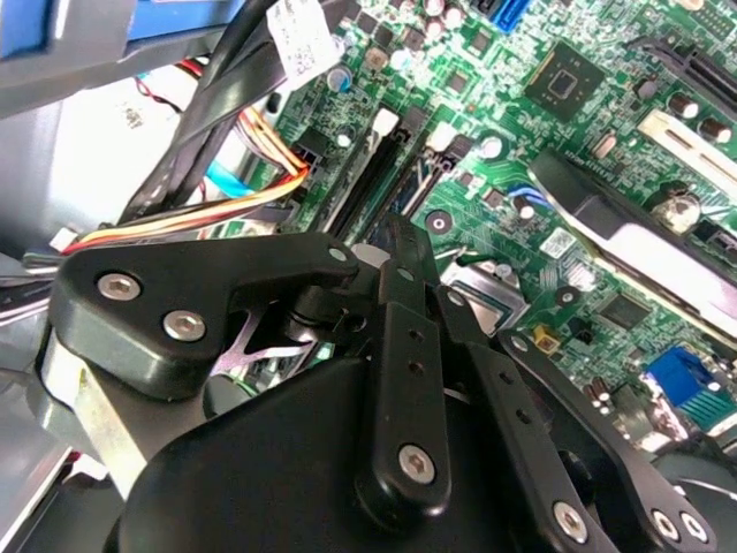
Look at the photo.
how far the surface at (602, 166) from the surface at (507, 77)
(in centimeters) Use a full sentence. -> Measured point to point, the surface at (602, 166) and the surface at (507, 77) are 5.5 centimeters apart.
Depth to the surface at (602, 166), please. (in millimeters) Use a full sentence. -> Along the camera's viewing axis, the surface at (602, 166) is 184 millimeters out.
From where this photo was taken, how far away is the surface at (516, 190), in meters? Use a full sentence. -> The estimated depth of the surface at (516, 190) from the camera is 0.177 meters.
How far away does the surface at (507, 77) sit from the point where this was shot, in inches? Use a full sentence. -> The surface at (507, 77) appears at a camera distance of 6.7 inches.
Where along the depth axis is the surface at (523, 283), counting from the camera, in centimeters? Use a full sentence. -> The surface at (523, 283) sits 21.7 centimeters from the camera.
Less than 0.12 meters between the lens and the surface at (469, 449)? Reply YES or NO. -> YES.
